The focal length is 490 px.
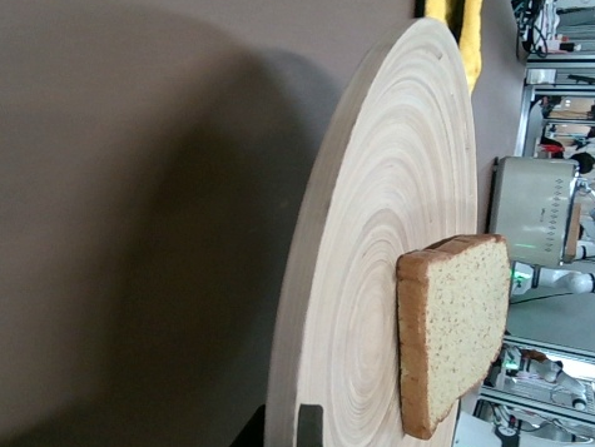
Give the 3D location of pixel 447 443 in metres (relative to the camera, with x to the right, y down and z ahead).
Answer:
(0.111, 0.163, 0.346)

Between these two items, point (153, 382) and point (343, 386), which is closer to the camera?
point (153, 382)

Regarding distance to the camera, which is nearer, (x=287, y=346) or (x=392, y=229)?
(x=287, y=346)

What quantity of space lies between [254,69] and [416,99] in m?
0.075

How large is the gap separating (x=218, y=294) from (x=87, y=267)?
73 millimetres

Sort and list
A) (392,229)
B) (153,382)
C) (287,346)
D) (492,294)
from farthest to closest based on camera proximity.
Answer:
(492,294), (392,229), (153,382), (287,346)

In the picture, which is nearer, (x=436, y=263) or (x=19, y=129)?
(x=19, y=129)

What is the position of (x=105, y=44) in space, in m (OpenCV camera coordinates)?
(-0.056, -0.053, 0.147)

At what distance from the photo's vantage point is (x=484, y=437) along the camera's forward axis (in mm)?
1055

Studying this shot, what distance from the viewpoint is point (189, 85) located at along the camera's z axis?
0.183 metres

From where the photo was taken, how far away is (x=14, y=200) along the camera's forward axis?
0.417 ft

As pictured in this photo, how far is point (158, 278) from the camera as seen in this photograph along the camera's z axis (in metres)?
0.179

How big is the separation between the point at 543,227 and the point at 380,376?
99.8cm

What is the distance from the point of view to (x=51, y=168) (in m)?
0.136

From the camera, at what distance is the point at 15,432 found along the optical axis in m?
0.133

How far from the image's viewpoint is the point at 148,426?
18.1 centimetres

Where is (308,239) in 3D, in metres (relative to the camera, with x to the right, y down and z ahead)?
(0.003, 0.004, 0.125)

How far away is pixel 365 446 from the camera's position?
227 millimetres

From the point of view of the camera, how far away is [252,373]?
248 millimetres

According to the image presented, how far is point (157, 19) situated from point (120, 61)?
22mm

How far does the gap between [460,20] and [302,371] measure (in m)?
0.459

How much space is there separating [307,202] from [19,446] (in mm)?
106

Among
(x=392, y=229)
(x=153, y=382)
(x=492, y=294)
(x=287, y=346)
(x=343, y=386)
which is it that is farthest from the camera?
(x=492, y=294)
